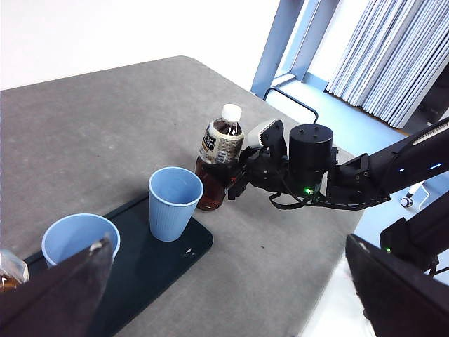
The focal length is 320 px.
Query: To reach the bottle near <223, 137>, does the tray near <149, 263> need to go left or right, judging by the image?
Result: Right.
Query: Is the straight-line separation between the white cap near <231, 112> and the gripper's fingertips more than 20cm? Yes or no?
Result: Yes.
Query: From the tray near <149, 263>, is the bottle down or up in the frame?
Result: Up.
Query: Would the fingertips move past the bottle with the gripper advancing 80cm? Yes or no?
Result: Yes.
